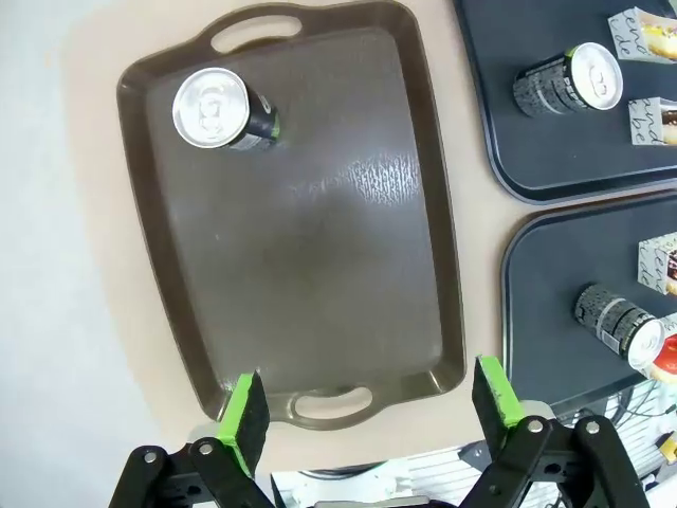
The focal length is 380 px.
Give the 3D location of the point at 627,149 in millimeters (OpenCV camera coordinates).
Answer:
(320, -140, 335)

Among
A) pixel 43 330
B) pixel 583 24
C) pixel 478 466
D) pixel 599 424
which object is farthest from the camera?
pixel 478 466

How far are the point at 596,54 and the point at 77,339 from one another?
607 mm

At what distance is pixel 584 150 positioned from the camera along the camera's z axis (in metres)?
0.337

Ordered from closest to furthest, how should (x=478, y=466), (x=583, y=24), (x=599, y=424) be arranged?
(x=599, y=424)
(x=583, y=24)
(x=478, y=466)

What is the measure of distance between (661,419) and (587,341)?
1.941 ft

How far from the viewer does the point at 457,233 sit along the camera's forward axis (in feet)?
1.190

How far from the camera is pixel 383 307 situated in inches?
15.01

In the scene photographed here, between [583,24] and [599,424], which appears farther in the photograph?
[583,24]

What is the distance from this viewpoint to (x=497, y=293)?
382 mm

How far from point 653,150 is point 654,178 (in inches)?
1.32

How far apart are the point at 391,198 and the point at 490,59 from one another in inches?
6.72

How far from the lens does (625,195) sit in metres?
0.355

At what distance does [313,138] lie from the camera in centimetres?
33.2

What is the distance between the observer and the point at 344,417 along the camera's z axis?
391 millimetres

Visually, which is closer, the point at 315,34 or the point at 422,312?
the point at 315,34

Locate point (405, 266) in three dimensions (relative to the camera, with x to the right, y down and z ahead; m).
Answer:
(0.058, -0.007, 0.369)

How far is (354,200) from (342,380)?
193 millimetres

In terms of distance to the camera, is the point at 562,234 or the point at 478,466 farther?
the point at 478,466

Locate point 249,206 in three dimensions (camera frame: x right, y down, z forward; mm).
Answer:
(-91, -63, 349)

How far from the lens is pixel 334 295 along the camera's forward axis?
0.376 metres

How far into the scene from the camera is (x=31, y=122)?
311mm

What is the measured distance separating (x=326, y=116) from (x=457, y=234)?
0.168 m
